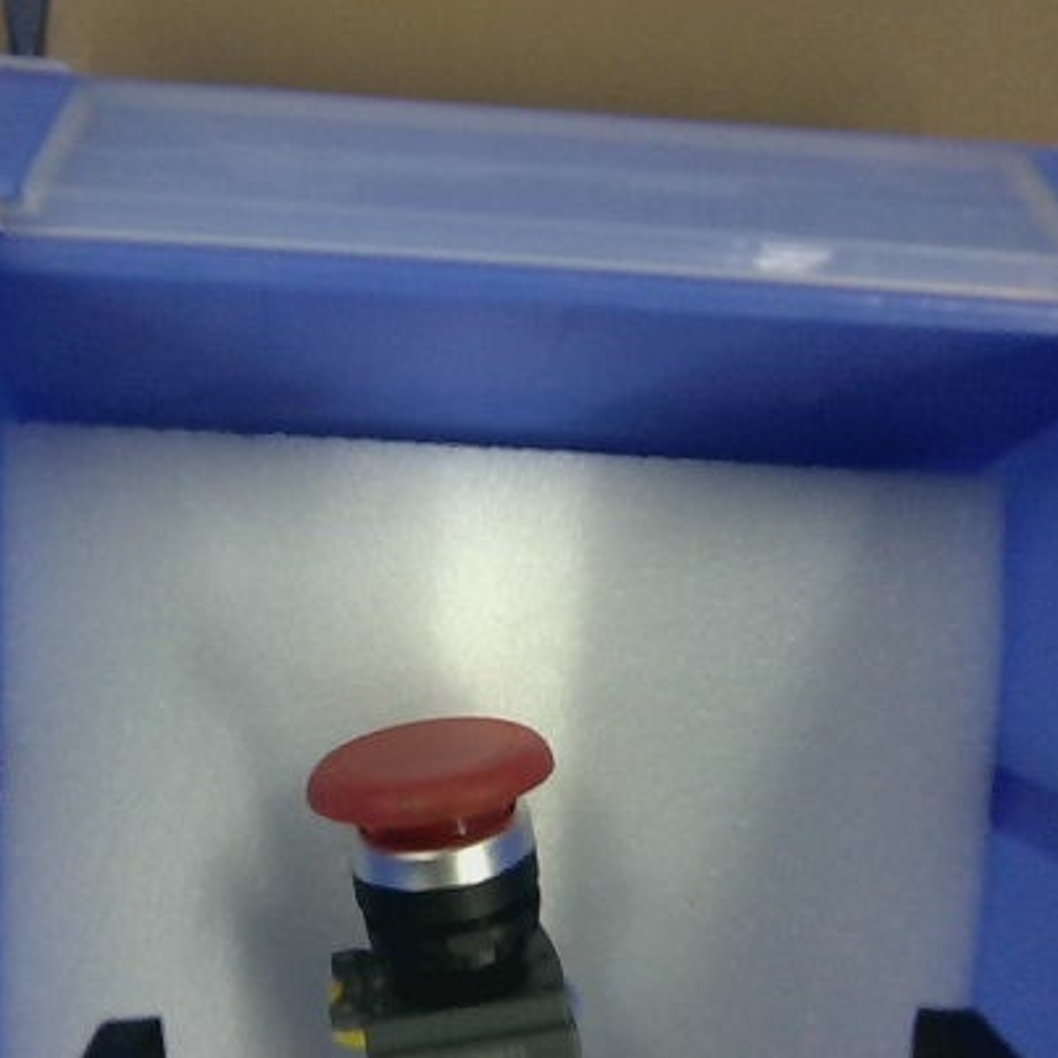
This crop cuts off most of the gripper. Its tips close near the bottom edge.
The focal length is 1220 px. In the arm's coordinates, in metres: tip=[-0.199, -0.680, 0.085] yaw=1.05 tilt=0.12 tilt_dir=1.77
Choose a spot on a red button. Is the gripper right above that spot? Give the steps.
Red button: pixel (443, 959)
Spot straight below the gripper: (506, 979)
Gap right in the picture ≈ -0.010 m
Gap up in the picture ≈ 0.003 m
Picture right, in the arm's axes = (cos(yaw), sin(yaw)) = (cos(1.05), sin(1.05)) = (0.498, 0.867)
Picture up, in the arm's axes = (-sin(yaw), cos(yaw)) = (-0.867, 0.498)
Move = gap right * picture right + gap up * picture up = -0.010 * (0.498, 0.867) + 0.003 * (-0.867, 0.498) = (-0.008, -0.007) m
Goal = tip + move = (-0.199, -0.680) + (-0.008, -0.007) = (-0.207, -0.687) m
Distance to move = sqrt((-0.008)^2 + (-0.007)^2) = 0.011 m
Lined up (within 0.02 m)? 0.011 < 0.02, so yes
